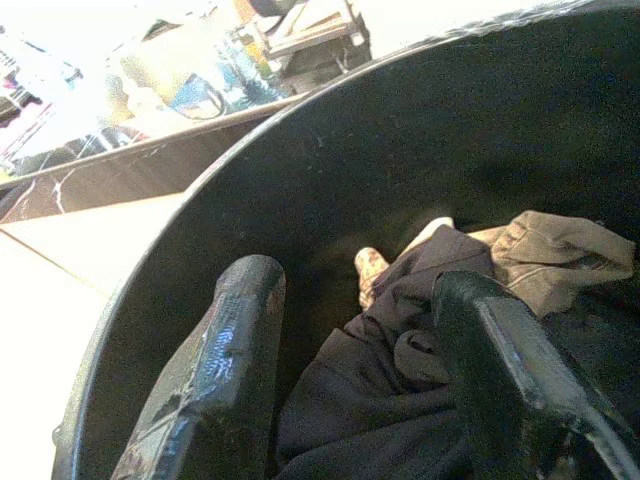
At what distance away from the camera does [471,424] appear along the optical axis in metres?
0.078

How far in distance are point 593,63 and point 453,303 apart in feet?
0.571

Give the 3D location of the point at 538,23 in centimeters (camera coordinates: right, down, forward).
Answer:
(10.2, -10.3, 19.2)

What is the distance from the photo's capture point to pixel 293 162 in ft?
0.812

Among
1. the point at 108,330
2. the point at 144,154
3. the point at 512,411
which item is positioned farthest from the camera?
the point at 144,154

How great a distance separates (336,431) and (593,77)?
0.692 feet

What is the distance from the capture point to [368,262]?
0.295 metres

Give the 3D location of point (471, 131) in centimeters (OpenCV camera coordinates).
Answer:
(8.9, -6.5, 24.5)

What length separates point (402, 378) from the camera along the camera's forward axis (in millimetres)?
196

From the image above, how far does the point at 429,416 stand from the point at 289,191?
150 mm

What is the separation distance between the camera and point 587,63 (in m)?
0.192

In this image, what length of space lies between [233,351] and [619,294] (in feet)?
0.766

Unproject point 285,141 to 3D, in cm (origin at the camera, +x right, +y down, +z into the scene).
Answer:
(-2.3, -5.7, 23.9)

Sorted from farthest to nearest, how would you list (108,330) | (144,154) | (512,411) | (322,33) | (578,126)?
(144,154)
(322,33)
(578,126)
(108,330)
(512,411)

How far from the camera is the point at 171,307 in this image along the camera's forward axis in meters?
0.209

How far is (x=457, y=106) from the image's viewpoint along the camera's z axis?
9.26 inches

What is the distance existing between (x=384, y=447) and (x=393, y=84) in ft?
0.620

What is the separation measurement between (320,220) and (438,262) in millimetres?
84

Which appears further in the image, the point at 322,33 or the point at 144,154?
the point at 144,154

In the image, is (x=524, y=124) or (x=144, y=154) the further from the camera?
(x=144, y=154)

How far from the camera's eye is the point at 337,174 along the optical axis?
0.265 meters

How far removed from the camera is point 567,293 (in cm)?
23.1

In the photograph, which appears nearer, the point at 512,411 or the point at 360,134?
the point at 512,411
